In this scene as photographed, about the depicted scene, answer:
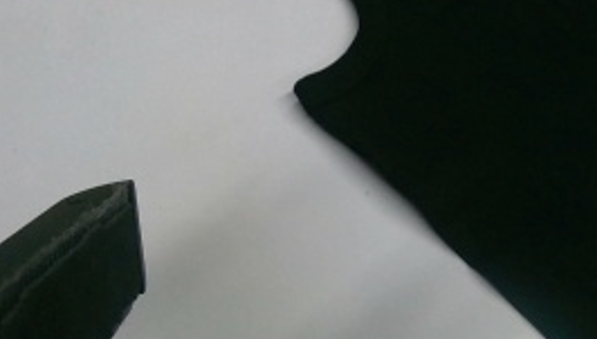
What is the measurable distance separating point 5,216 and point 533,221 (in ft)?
0.733

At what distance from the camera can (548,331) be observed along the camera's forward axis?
179 millimetres

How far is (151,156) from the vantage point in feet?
0.753

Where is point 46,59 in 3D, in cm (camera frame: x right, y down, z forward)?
(-13.2, -5.8, 26.5)

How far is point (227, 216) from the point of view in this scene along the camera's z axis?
21.1 centimetres

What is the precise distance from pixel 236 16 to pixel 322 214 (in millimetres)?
138

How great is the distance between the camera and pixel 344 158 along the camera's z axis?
0.227 metres

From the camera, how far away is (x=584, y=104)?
9.46 inches

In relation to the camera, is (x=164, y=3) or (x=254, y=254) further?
(x=164, y=3)

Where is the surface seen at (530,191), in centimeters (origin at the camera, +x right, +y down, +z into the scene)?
(10.5, 1.0, 21.2)

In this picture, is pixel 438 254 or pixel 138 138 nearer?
pixel 438 254

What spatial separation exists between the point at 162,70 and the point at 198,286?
0.122 metres

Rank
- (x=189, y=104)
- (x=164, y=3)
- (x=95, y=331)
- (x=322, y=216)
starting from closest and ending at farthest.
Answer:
(x=95, y=331) → (x=322, y=216) → (x=189, y=104) → (x=164, y=3)

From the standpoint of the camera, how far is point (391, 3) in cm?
28.5

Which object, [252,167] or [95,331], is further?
[252,167]

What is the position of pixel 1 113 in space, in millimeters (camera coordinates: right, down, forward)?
(-142, -27, 244)

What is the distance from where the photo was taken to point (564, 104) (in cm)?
24.0

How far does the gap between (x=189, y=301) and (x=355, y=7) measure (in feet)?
0.618

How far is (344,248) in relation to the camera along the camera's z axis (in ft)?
0.661

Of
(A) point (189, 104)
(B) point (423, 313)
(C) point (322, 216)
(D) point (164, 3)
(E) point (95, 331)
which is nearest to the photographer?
(E) point (95, 331)

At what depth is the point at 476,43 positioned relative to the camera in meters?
0.265

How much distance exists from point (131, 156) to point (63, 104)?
5.0 cm

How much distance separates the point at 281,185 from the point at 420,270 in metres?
0.071
